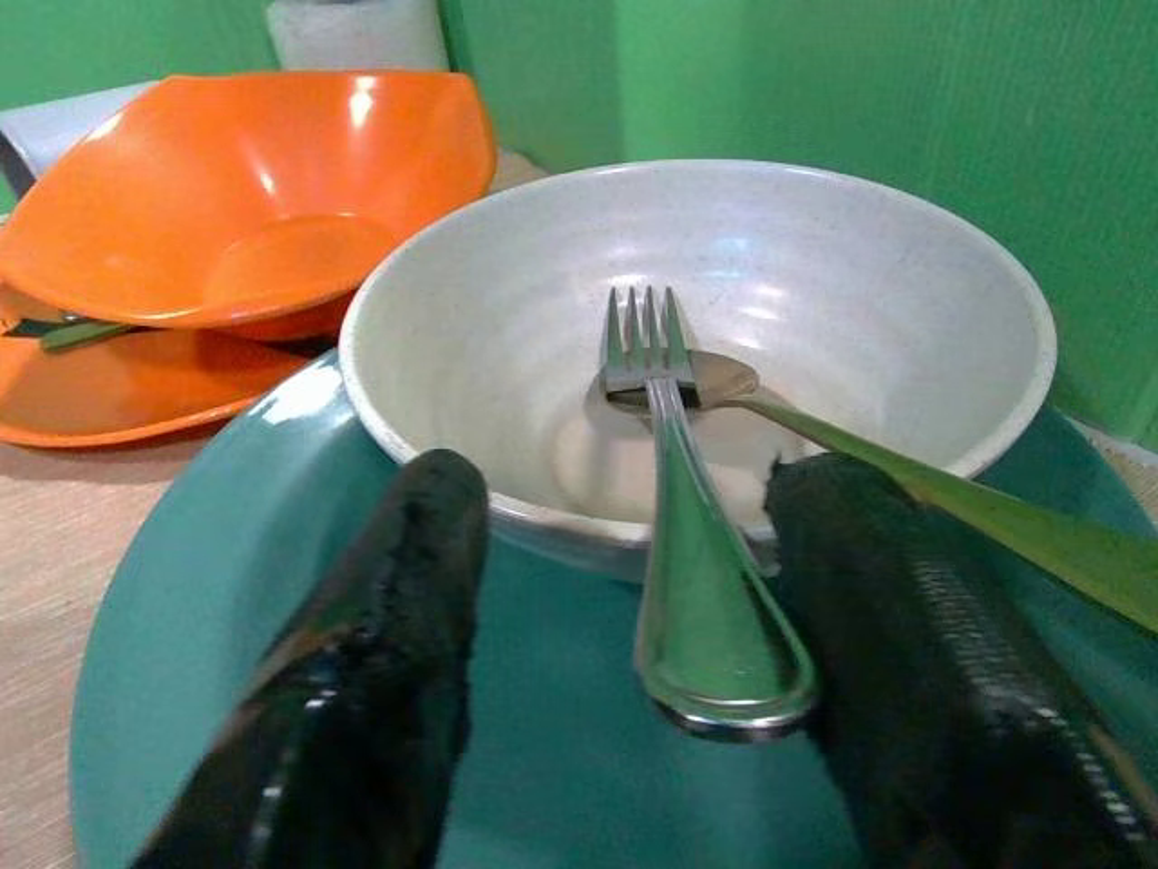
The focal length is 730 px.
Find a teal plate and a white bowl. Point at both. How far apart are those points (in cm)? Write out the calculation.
Teal plate: at (576, 779), depth ≈ 13.5 cm
White bowl: at (874, 308), depth ≈ 18.5 cm
Gap across the image ≈ 12.2 cm
Depth gap = 18.5 − 13.5 = 5.0 cm
Distance = √(gap across the image² + depth gap²) = √(12.2² + 5.0²) = 13.2 cm
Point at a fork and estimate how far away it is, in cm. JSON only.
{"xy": [721, 659], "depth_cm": 8.3}
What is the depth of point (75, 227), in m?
0.274
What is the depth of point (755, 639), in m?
0.084
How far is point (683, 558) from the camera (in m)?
0.101
